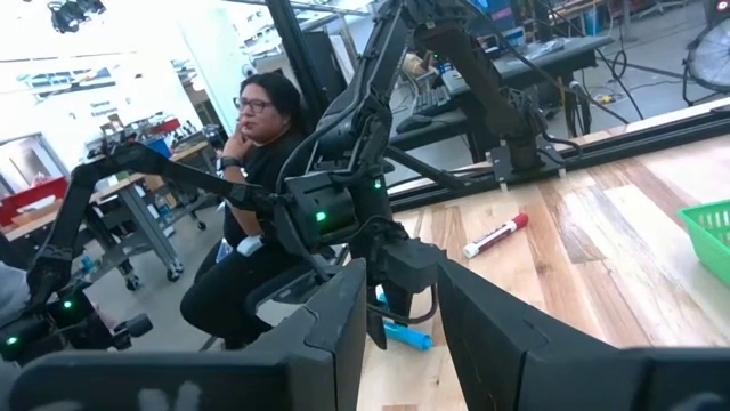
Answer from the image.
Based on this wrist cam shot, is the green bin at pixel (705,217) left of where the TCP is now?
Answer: No
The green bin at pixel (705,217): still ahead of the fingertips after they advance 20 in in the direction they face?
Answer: No
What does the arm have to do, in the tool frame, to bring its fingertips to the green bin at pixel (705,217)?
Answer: 13.7 in to the right / 3.6 in down / 10.4 in forward
